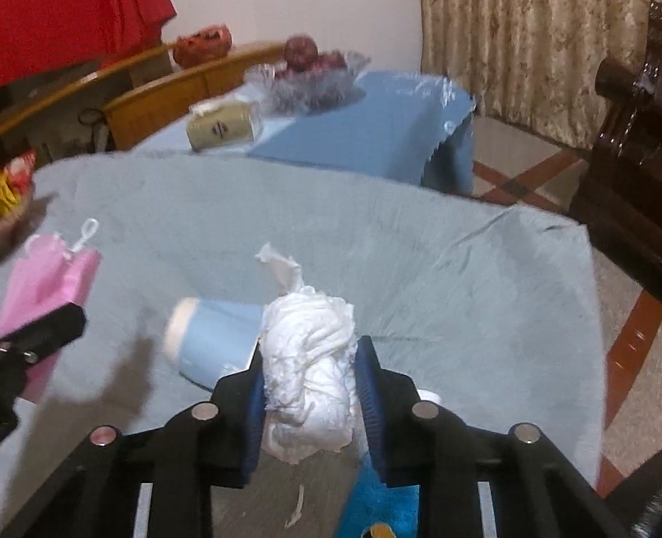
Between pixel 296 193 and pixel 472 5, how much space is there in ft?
6.87

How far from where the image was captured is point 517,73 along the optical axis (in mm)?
1560

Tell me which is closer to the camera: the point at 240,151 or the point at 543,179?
the point at 240,151

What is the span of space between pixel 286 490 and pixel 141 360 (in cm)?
15.7

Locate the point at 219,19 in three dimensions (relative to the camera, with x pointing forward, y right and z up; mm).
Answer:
(1260, -520, 1191)

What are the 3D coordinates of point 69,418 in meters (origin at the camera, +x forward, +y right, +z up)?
(0.199, -0.210, -0.124)

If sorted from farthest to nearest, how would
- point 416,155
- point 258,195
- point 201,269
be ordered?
1. point 416,155
2. point 258,195
3. point 201,269

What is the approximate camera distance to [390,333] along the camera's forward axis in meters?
0.24

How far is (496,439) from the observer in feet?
0.24

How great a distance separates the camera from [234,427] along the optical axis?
7.7 centimetres

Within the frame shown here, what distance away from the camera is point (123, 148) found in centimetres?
103.4

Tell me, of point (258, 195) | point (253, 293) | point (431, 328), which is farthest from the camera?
point (258, 195)

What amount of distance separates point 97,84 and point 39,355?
1580 mm

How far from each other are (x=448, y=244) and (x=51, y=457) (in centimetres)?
38.2

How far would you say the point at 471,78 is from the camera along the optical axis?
183.8 centimetres

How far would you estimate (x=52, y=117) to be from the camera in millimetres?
1040

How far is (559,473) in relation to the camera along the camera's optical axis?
0.05 m

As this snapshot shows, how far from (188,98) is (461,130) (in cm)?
95.8

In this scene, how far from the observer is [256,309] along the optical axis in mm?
229

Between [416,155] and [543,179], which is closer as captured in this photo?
[416,155]

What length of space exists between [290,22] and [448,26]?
1.06m

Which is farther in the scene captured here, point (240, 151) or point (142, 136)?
point (142, 136)

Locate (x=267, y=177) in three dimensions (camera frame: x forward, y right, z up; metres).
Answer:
(0.421, -0.081, 0.117)
